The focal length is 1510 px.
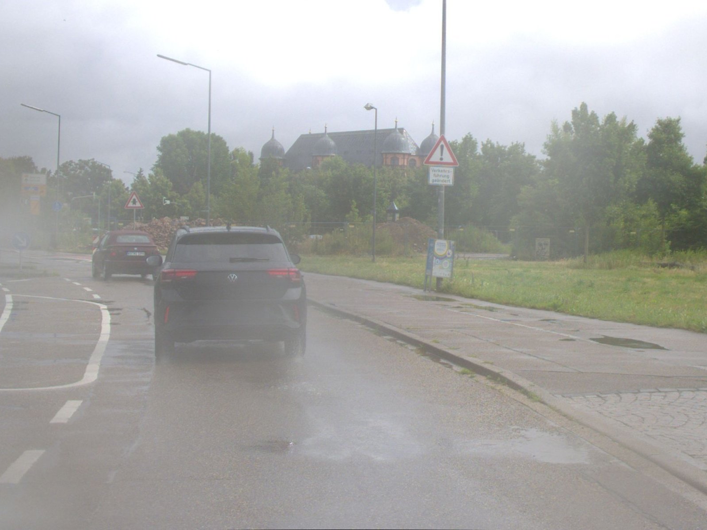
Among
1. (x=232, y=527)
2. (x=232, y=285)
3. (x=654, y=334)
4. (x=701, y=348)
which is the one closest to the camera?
(x=232, y=527)

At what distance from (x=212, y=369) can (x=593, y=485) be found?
806 cm

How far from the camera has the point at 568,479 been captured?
9295 millimetres

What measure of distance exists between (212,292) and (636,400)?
17.8 feet

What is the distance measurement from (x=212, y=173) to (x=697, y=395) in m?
5.97

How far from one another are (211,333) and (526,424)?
5.49 metres

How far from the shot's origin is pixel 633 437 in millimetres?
11013

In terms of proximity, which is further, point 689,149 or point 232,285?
point 689,149

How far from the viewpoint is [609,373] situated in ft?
47.6

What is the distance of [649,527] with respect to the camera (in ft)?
25.4

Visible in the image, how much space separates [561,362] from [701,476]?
267 inches

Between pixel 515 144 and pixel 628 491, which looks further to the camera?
pixel 515 144

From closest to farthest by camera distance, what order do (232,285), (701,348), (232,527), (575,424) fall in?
(232,527)
(575,424)
(232,285)
(701,348)

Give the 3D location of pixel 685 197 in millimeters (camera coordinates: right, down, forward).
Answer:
(15848, -3205, 72430)

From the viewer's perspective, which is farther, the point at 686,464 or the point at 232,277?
the point at 232,277

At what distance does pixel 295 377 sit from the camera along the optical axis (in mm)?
16649

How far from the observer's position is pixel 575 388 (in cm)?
1378

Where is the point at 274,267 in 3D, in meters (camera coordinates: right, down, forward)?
(-0.87, 0.03, 16.71)

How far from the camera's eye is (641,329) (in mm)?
21365

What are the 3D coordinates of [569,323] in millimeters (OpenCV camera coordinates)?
(3241, 874, 22707)

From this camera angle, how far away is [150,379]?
1655cm

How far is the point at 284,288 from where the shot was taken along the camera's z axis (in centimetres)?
1672

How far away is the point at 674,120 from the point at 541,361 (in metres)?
60.5
